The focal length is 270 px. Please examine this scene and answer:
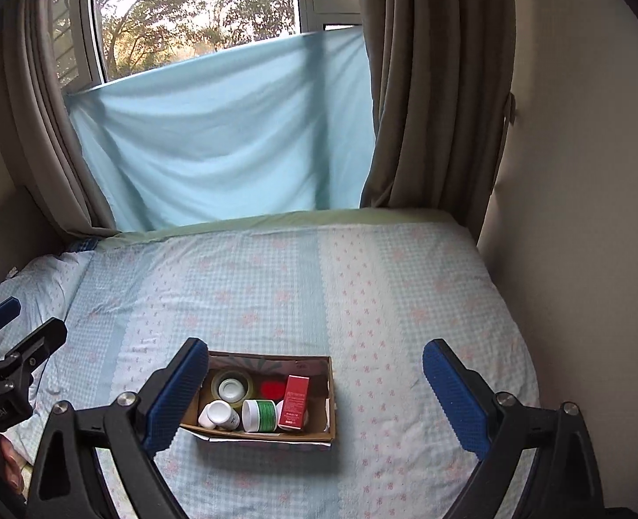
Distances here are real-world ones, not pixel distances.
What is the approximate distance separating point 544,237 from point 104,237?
1747mm

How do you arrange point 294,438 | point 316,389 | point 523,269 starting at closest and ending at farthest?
point 294,438 < point 316,389 < point 523,269

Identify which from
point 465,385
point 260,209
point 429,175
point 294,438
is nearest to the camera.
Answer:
point 465,385

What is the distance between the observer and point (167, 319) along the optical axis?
0.673 m

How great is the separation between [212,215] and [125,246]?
43.0 centimetres

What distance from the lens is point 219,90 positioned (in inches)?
31.28

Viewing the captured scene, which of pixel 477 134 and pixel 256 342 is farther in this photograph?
pixel 477 134

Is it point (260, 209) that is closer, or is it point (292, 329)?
point (292, 329)

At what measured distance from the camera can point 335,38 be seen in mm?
693

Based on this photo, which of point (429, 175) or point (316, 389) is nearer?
point (316, 389)

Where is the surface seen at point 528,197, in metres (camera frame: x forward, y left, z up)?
(0.657, -0.676, 0.205)

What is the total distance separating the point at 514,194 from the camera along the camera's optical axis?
727 millimetres

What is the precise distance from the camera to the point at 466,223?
3.119 feet

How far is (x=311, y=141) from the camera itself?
973 mm

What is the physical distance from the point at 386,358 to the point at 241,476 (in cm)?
41.9

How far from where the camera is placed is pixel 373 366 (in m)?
0.569

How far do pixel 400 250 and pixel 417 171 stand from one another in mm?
294

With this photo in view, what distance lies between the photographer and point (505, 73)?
536 millimetres

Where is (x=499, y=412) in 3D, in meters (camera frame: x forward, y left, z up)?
(0.062, -0.059, -0.049)

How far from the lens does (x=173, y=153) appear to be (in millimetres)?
941

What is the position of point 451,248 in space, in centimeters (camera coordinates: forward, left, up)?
(79.7, -42.6, 3.7)

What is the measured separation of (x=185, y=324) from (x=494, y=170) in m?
1.109

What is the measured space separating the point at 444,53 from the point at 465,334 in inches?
31.08
